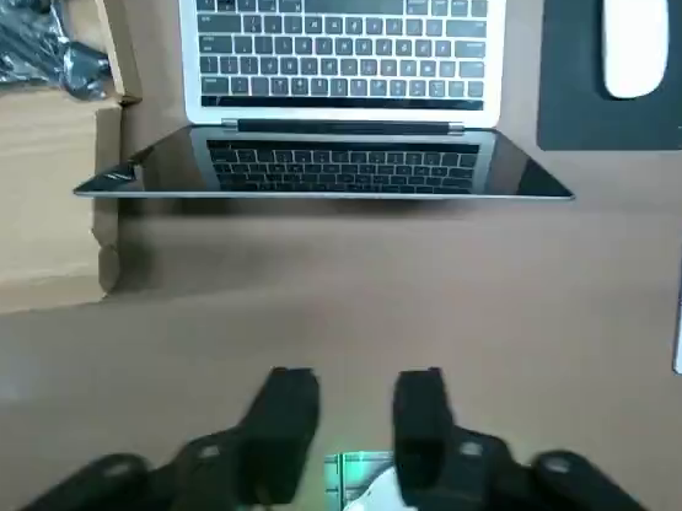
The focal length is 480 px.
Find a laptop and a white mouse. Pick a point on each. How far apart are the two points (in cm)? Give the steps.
Laptop: pixel (343, 63), depth ~ 45.4 cm
White mouse: pixel (635, 20), depth ~ 43.9 cm
Offset across the image ~ 27.6 cm
Depth offset = 45.4 - 43.9 = 1.5 cm
Distance = sqrt(offset across the image**2 + depth offset**2) = sqrt(27.6**2 + 1.5**2) = 27.6 cm
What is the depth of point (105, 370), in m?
0.514
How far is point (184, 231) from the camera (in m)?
0.486
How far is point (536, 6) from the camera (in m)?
0.454
